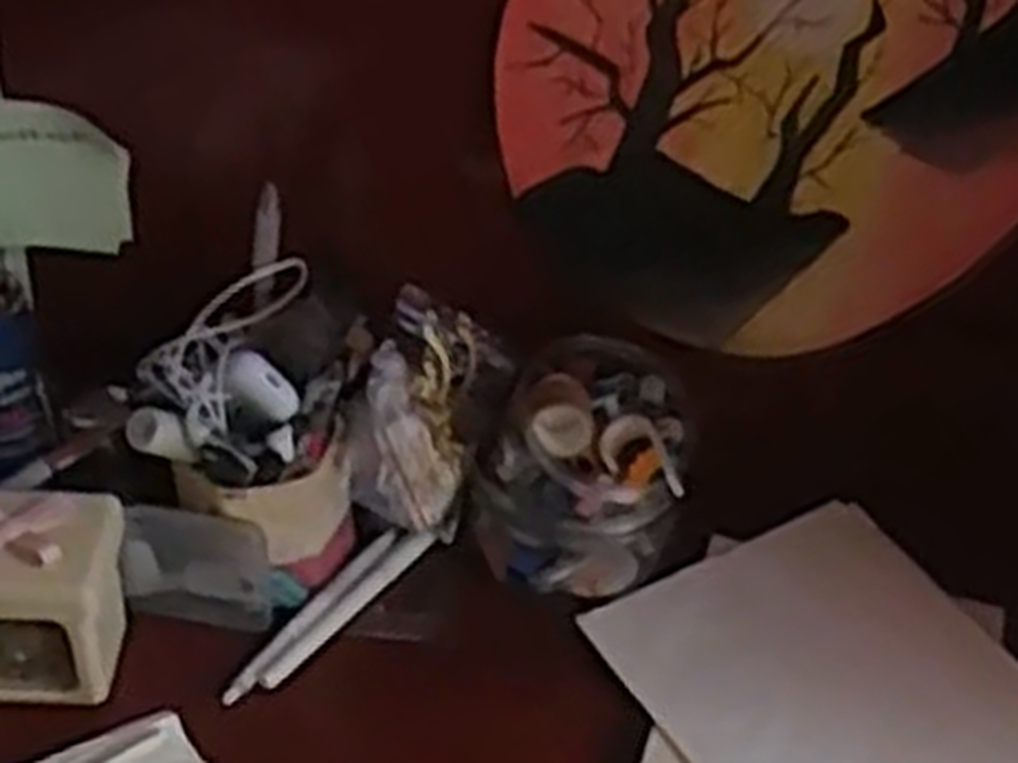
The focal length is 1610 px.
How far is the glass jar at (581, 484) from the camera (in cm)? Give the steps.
Edges: (581, 335), (581, 603)
True size: about 14.4 cm
Size in the image = 603 - 335 = 268 px
Depth = focal length * true size / size in the image = 1610 * 14.4 / 268 = 86.5 cm
